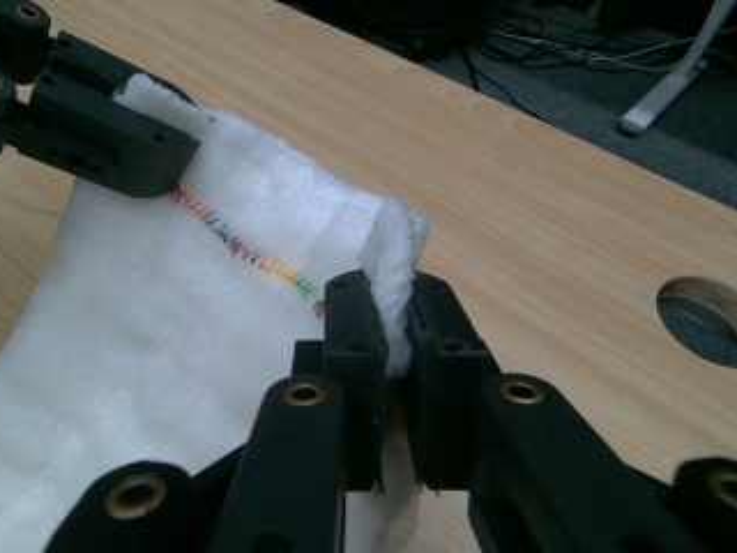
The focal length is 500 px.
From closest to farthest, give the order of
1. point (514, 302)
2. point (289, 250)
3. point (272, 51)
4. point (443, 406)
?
point (443, 406) → point (289, 250) → point (514, 302) → point (272, 51)

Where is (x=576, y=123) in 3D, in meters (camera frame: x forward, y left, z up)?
(1.469, -0.598, 0.441)

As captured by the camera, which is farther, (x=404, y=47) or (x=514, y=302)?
(x=404, y=47)

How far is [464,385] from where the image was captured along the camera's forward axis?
0.077m

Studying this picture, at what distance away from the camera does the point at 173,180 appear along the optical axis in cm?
12.4

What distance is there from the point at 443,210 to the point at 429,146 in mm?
53

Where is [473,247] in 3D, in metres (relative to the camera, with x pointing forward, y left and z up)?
(0.252, -0.052, 0.014)

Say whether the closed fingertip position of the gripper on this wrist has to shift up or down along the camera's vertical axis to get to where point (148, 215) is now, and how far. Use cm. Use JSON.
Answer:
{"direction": "up", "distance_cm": 2.5}

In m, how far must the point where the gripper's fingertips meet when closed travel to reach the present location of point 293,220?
0.030

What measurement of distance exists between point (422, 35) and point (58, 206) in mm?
1493

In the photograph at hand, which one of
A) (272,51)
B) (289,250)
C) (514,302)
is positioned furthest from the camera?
(272,51)

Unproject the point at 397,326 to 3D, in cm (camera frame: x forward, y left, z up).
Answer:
(9.1, -0.5, -0.9)

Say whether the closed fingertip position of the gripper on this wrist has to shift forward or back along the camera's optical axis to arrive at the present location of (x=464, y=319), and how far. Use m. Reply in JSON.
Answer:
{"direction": "back", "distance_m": 0.025}

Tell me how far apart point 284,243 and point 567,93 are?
167.2 cm

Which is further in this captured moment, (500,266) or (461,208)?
(461,208)

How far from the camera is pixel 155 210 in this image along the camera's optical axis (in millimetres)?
129

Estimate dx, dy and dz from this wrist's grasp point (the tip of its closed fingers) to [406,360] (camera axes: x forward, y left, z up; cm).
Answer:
(-2.4, -0.4, -0.6)

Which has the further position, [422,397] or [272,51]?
[272,51]

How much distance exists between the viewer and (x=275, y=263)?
0.376ft

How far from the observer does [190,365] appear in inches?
4.91

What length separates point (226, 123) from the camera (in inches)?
4.77

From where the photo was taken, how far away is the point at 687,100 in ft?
5.203

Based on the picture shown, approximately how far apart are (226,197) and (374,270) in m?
0.049

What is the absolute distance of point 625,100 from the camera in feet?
5.113

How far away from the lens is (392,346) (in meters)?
0.089

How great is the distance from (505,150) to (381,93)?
9.0 centimetres

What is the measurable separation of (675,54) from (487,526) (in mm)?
2088
